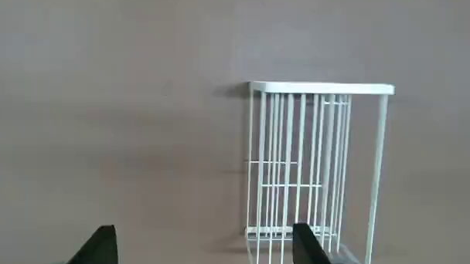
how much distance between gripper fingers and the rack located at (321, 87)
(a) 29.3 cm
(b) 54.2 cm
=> a
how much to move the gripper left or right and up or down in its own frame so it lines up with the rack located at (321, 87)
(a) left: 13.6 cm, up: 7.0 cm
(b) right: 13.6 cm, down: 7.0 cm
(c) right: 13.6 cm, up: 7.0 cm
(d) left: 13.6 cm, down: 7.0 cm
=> c
